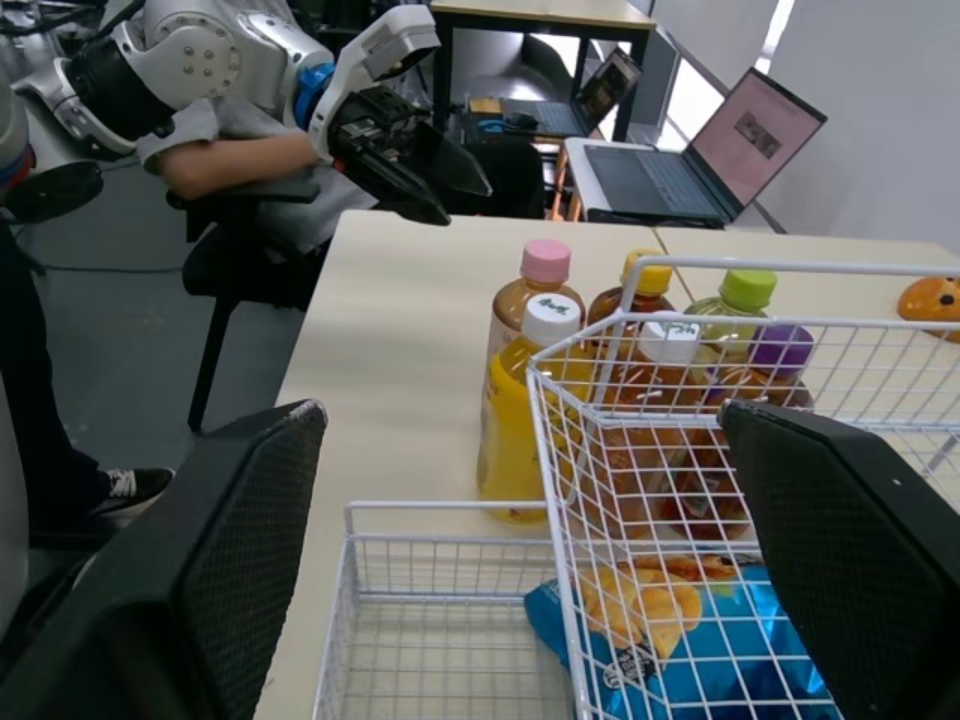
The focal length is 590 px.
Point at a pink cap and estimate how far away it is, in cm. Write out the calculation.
Location: (545, 263)
Edge pixels: (522, 260), (569, 260)
Size in pixels = 569 − 522 = 47 px
Actual size ≈ 2.5 cm
Distance from the camera = focal length × actual size / size in pixels = 590 × 2.5 / 47 = 31.4 cm
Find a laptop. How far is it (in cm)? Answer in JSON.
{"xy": [705, 183], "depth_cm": 113.4}
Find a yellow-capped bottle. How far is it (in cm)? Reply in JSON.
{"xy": [507, 465], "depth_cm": 34.4}
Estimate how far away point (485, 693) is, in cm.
29.6
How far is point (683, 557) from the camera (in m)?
0.284
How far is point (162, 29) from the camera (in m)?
0.349
